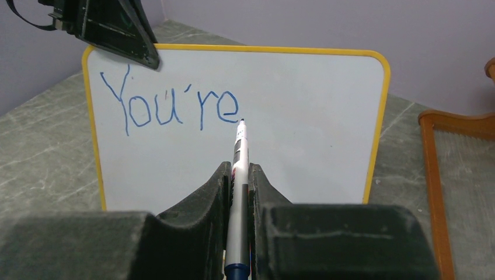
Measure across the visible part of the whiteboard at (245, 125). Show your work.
Actual size ≈ 35.1 cm
Edge pixels: (93, 131), (381, 121)
Size in pixels = sqrt((381 - 93)^2 + (131 - 121)^2) = 288 px
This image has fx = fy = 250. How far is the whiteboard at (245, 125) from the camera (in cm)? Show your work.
Depth = focal length * actual size / size in pixels = 250 * 35.1 / 288 = 30.5 cm
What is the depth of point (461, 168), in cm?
46.1
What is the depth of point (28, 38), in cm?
57.2
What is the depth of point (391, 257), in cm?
3.1
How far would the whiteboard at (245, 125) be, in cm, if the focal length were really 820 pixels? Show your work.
Depth = focal length * actual size / size in pixels = 820 * 35.1 / 288 = 99.9 cm
